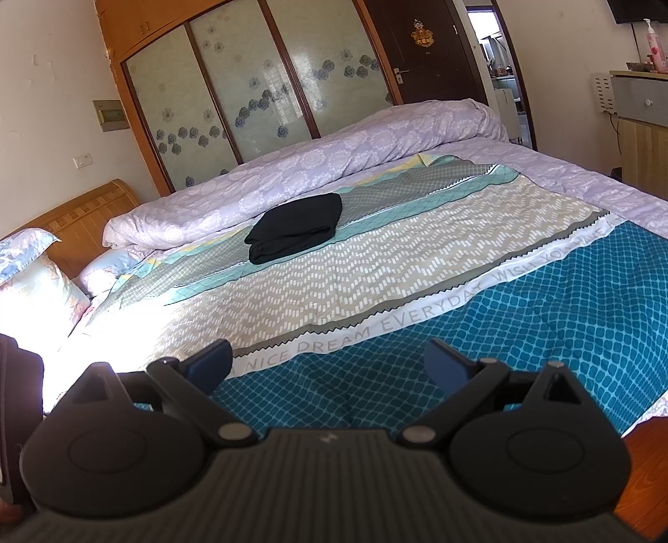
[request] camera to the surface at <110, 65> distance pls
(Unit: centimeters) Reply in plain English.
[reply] 170.5 cm.
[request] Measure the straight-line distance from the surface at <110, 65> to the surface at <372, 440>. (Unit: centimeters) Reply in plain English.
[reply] Approximately 303.0 cm.
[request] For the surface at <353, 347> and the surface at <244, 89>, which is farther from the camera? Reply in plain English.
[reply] I'd go with the surface at <244, 89>.
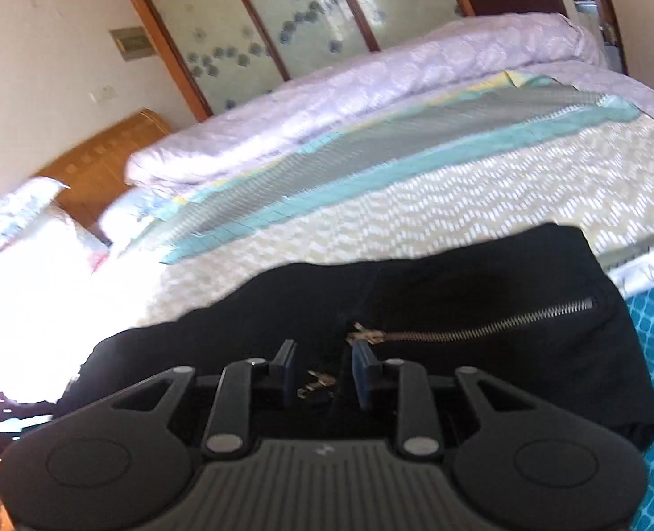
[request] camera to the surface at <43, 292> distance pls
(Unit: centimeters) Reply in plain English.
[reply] 70.5 cm.
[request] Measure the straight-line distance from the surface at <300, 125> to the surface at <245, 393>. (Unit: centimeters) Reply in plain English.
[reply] Approximately 104.9 cm.
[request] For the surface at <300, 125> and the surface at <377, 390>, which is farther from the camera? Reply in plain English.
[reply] I'd go with the surface at <300, 125>.
